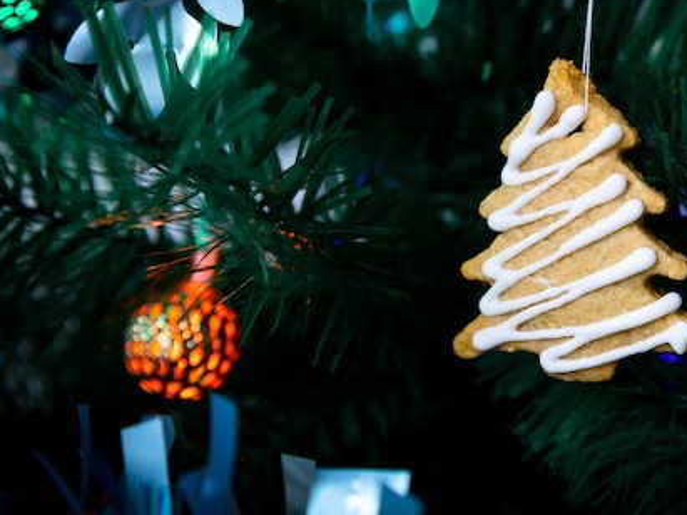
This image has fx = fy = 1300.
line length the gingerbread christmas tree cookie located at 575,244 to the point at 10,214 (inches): 6
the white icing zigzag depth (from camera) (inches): 14
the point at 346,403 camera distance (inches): 17
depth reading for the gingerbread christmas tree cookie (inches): 14
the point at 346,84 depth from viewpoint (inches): 18
